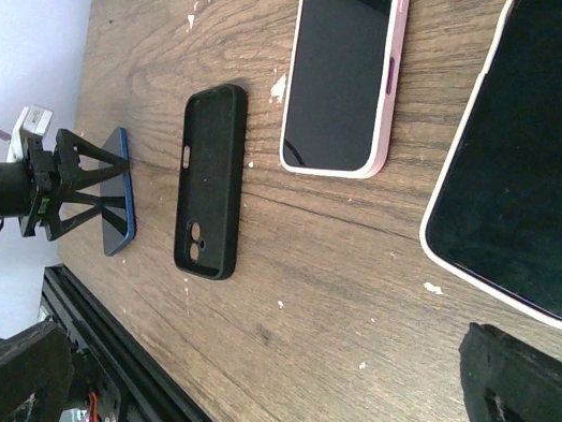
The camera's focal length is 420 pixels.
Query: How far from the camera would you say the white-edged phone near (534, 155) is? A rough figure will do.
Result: 16 centimetres
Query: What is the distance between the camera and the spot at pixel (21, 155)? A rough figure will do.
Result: 43 centimetres
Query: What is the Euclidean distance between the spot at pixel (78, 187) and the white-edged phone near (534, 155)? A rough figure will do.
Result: 38 centimetres
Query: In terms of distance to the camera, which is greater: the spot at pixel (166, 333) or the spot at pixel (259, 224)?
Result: the spot at pixel (166, 333)
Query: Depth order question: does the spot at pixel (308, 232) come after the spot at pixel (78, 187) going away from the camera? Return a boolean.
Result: false
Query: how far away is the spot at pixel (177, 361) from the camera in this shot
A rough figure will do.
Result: 37 centimetres
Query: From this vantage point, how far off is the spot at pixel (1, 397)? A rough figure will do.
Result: 7 centimetres
